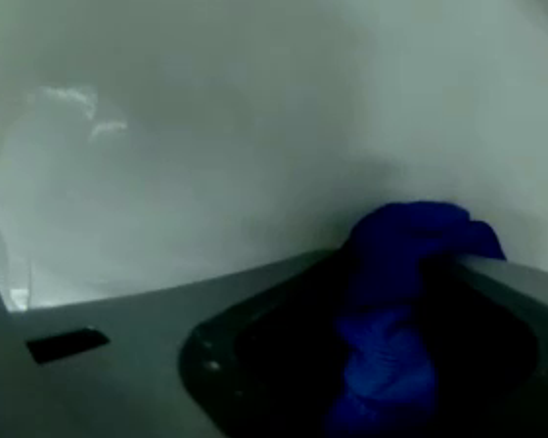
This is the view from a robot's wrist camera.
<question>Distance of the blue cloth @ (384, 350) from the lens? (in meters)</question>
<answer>0.093</answer>
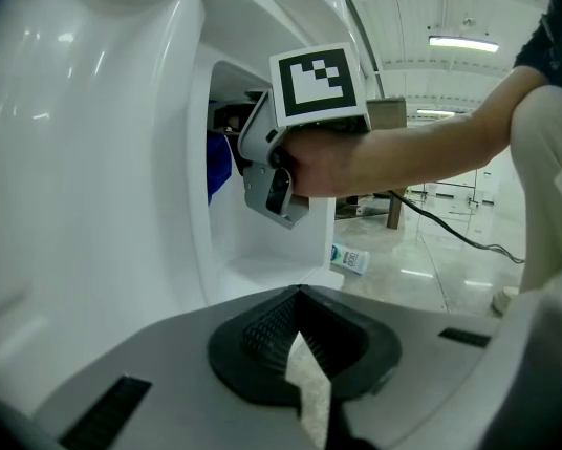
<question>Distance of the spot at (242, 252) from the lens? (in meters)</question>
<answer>0.366</answer>
